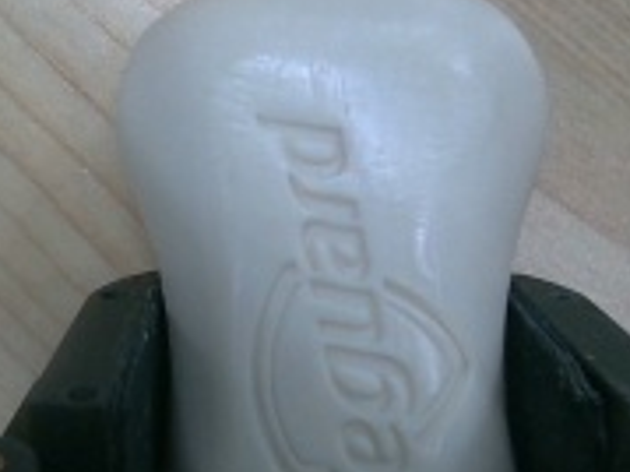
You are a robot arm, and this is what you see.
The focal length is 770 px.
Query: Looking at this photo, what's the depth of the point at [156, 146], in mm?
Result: 81 millimetres
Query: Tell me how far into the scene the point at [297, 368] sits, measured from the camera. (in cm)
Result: 7.5 centimetres
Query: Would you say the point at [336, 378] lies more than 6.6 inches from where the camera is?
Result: no
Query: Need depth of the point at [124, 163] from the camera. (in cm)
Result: 8.7 centimetres
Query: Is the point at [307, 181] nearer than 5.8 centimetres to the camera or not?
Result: no
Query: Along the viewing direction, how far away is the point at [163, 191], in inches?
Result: 3.2 inches
